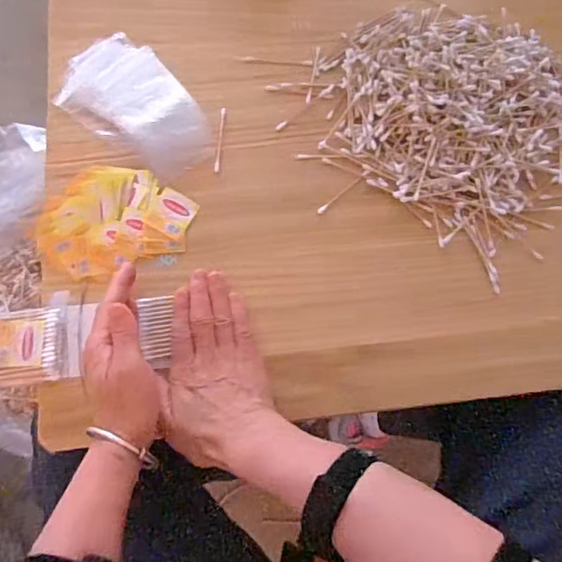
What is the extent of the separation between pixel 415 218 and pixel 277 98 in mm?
182

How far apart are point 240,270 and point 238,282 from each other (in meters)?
0.012

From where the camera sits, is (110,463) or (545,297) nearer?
(110,463)

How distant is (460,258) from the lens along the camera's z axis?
18.85 inches

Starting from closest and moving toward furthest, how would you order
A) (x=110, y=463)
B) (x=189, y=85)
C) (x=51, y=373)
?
(x=110, y=463), (x=51, y=373), (x=189, y=85)

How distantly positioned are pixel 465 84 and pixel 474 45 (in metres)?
0.053

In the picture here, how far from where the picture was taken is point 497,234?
481 millimetres

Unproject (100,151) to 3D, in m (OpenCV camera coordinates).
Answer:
(-0.171, -0.124, 0.485)

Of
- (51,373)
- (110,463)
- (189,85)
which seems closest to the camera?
(110,463)

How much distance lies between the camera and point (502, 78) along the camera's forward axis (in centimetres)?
48.5

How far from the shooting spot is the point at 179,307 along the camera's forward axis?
0.459 metres

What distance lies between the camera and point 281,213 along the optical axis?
19.28 inches

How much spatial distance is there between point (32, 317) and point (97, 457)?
15.0 cm

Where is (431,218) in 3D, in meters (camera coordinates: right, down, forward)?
(0.143, -0.061, 0.486)

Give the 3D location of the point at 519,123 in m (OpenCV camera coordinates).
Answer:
(0.232, -0.155, 0.486)

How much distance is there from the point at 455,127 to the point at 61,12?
0.417 m

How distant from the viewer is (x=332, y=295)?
0.482 metres

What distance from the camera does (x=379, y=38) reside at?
51.6 cm

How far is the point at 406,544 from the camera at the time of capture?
1.087 ft

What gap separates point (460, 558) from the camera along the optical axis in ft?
1.046

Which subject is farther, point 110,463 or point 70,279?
point 70,279

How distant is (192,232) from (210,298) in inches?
2.53

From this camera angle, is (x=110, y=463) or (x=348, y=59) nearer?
(x=110, y=463)
